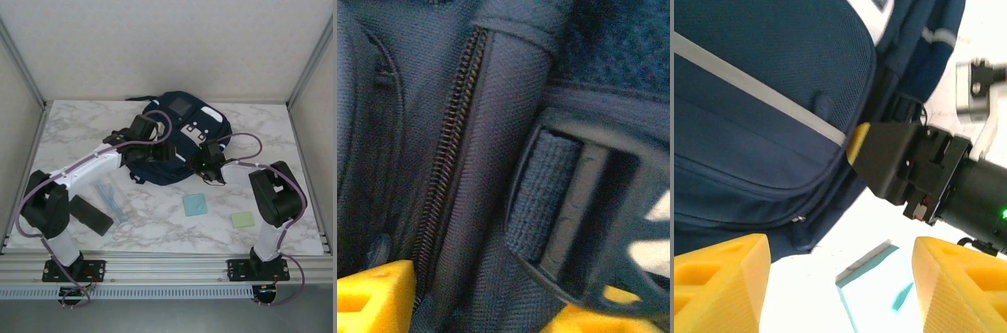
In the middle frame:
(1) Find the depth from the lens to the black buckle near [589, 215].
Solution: 2.3in
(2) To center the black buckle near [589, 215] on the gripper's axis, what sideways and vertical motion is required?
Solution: 1.1in to the right / 1.5in up
